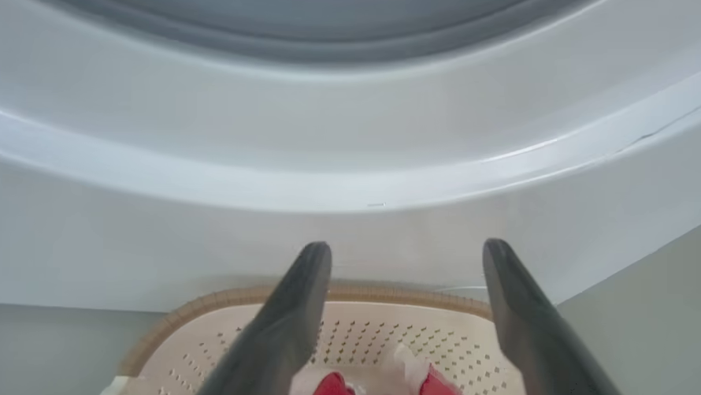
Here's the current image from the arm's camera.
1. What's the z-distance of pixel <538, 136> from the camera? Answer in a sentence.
The depth of pixel <538, 136> is 186 millimeters.
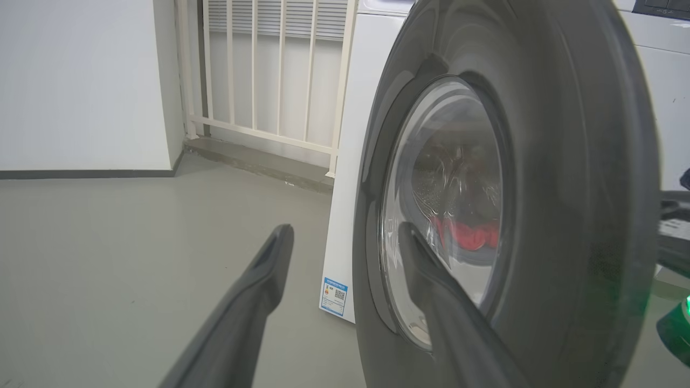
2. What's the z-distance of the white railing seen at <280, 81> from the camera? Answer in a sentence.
The depth of the white railing seen at <280, 81> is 1294 millimeters.
